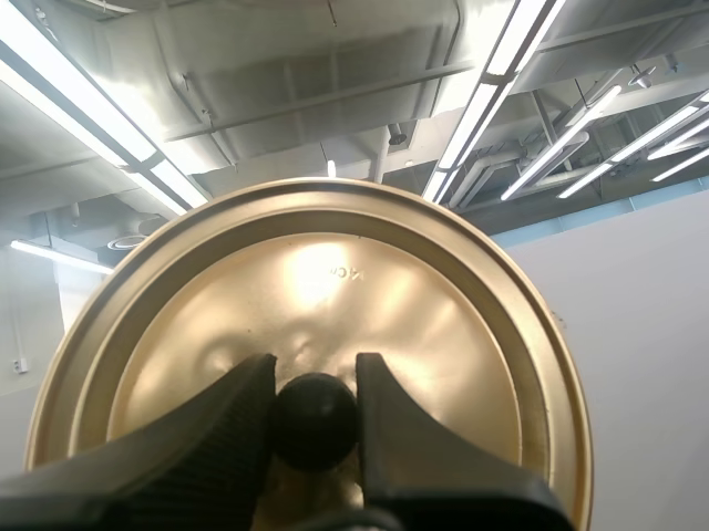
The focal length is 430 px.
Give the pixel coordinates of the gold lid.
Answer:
(334, 278)

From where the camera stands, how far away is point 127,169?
2.181m

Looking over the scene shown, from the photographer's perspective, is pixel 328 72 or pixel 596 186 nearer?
pixel 328 72

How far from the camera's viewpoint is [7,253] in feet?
12.804

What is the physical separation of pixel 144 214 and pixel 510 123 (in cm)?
368.2

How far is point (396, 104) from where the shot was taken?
2629mm

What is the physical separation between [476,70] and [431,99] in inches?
13.66

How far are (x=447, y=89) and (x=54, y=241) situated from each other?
10.473ft

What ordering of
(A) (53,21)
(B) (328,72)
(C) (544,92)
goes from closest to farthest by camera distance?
(A) (53,21), (B) (328,72), (C) (544,92)

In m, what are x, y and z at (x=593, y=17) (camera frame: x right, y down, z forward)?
(1.239, -1.331, 2.288)

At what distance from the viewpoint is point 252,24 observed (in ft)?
6.136

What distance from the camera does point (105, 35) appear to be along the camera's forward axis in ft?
6.247

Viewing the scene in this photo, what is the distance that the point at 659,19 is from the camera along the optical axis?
246.9 cm

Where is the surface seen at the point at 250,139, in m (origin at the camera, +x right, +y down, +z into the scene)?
(-0.671, -0.752, 2.590)

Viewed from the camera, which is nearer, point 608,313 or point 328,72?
point 608,313

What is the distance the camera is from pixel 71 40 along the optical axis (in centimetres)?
178.2

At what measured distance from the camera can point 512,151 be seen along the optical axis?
16.271ft

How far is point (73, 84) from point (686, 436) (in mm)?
2001
